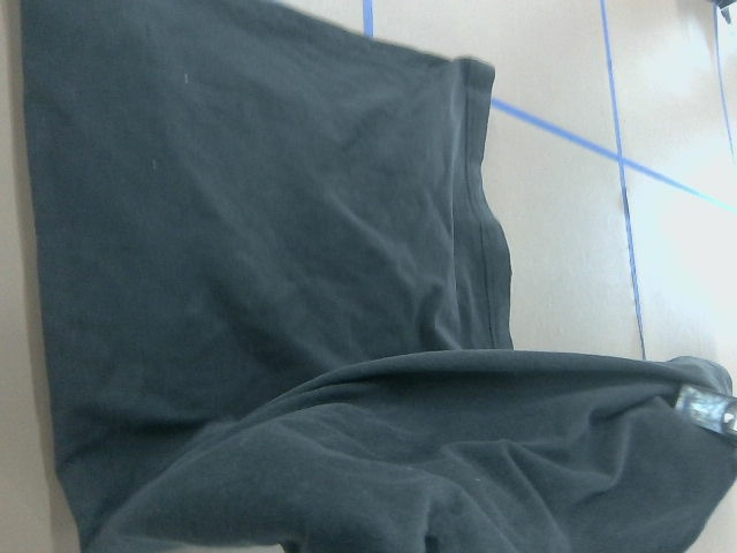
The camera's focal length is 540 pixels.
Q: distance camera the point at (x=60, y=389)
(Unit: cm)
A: roughly 25 cm
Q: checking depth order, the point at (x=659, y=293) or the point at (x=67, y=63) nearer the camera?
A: the point at (x=67, y=63)
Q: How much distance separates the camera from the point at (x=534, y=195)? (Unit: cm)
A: roughly 53 cm
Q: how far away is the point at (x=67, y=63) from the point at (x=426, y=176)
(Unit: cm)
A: roughly 25 cm
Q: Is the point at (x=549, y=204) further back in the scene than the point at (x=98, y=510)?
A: yes
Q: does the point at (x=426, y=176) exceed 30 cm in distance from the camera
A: yes
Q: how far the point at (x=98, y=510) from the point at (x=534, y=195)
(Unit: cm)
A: roughly 45 cm
